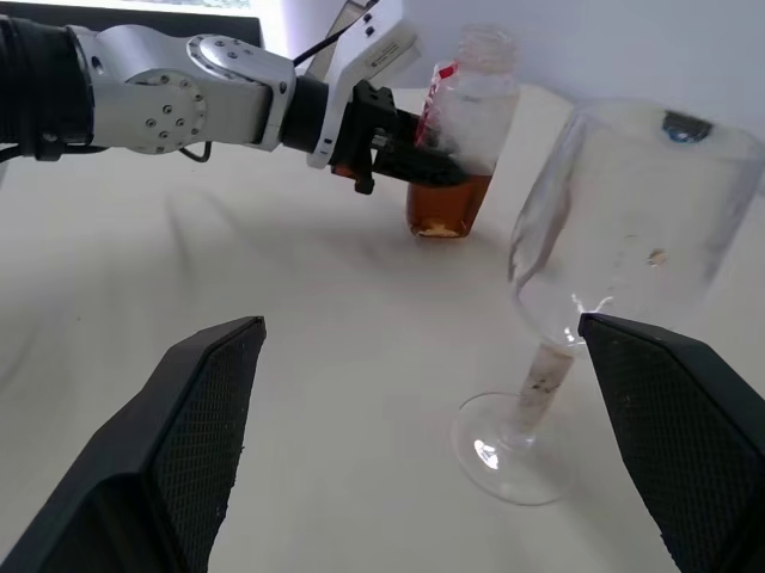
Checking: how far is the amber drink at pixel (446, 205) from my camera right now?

Somewhere near 38.7 cm.

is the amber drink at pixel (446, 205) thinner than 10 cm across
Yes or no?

Yes

